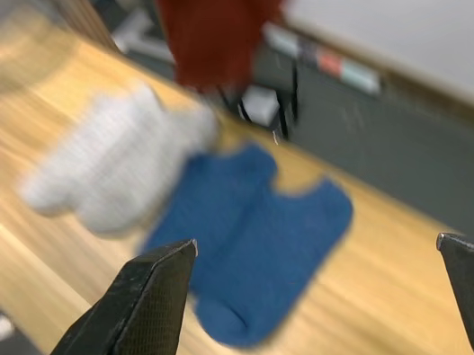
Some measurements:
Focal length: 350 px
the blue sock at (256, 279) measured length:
163 millimeters
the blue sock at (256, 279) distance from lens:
288 millimeters
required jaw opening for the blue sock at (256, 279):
74 millimeters
